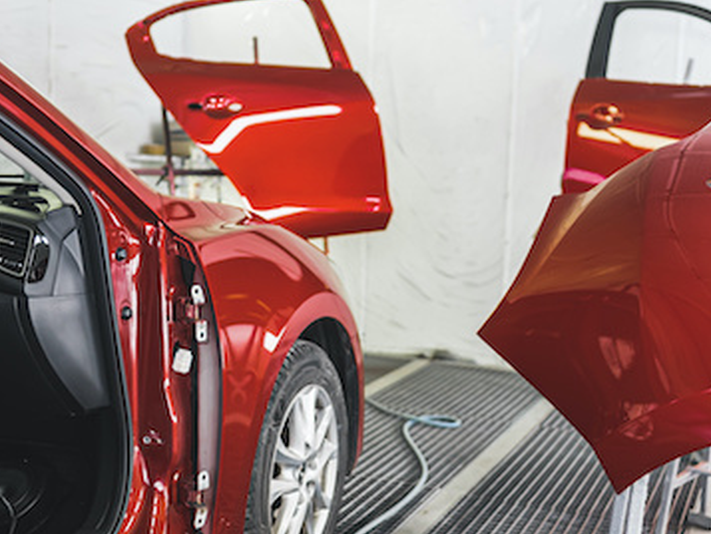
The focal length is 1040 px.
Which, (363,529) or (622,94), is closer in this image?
(363,529)

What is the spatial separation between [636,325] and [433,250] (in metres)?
4.57

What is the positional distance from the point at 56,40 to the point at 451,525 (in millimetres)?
3433

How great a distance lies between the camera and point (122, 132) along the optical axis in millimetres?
5910

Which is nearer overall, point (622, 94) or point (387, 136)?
point (622, 94)

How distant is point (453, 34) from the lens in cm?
602

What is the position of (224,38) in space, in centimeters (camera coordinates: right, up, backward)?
(-82, 142, -645)

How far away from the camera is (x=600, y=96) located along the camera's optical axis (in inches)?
176

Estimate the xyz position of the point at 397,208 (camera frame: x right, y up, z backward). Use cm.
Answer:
(25, 35, -626)

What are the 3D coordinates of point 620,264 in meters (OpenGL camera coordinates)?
(0.42, 0.00, -1.68)

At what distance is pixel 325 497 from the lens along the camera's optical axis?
9.33 feet

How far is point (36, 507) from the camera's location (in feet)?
7.95

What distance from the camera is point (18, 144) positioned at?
5.90ft

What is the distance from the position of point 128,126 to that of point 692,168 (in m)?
4.67

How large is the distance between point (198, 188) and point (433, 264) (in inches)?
57.9

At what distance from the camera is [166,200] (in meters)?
2.22

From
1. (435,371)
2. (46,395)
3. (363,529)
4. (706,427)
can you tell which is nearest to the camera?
(706,427)

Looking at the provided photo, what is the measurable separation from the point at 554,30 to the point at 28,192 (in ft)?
13.6

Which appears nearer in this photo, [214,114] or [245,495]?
[245,495]

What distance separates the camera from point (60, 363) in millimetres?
2167

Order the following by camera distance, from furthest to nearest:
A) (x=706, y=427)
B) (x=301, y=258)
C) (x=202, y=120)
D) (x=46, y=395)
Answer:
(x=202, y=120) > (x=301, y=258) > (x=46, y=395) > (x=706, y=427)

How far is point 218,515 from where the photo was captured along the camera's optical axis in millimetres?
2277

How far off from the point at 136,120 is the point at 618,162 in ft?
9.72
